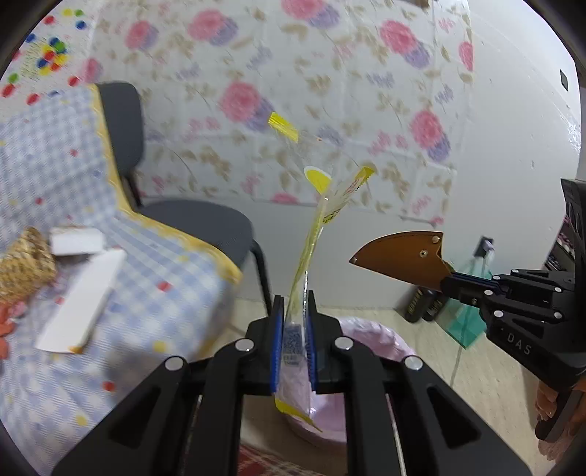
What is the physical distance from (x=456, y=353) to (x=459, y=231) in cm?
48.1

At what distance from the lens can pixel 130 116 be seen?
14.91 inches

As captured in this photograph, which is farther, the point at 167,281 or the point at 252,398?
the point at 252,398

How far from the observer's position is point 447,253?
2.244 ft

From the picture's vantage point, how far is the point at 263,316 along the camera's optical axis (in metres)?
0.79

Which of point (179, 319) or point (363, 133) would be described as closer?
point (179, 319)

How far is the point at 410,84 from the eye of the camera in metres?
0.41

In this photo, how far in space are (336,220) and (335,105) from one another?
323 mm

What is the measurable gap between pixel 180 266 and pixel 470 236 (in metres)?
0.88

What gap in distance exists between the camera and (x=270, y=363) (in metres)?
0.07

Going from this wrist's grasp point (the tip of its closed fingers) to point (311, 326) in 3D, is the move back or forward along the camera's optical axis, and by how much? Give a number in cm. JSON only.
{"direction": "back", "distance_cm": 3.9}

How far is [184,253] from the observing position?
0.974 ft

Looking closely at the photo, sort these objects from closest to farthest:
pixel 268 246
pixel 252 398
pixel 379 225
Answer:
pixel 252 398 → pixel 379 225 → pixel 268 246

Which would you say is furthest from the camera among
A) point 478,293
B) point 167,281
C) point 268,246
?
point 268,246

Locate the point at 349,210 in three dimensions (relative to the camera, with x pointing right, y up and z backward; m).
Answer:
(0.163, 0.104, -0.625)

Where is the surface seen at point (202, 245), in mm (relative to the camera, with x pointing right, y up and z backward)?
(-131, 3, -314)

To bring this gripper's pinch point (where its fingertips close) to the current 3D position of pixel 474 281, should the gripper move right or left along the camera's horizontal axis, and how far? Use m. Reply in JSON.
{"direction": "right", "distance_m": 0.142}

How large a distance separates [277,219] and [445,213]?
21.29 inches

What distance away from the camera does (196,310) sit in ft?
0.80

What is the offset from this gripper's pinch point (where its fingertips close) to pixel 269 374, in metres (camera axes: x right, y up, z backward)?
(-0.007, -0.008, 0.063)

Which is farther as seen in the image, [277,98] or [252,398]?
[252,398]

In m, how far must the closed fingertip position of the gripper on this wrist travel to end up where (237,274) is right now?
0.19

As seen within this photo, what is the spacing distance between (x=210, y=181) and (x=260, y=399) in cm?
63.8

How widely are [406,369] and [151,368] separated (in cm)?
24.4

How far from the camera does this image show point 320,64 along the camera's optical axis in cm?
41.3

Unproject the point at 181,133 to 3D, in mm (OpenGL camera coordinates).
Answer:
(-309, 317, -519)

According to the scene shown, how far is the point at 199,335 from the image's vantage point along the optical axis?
24.2 cm
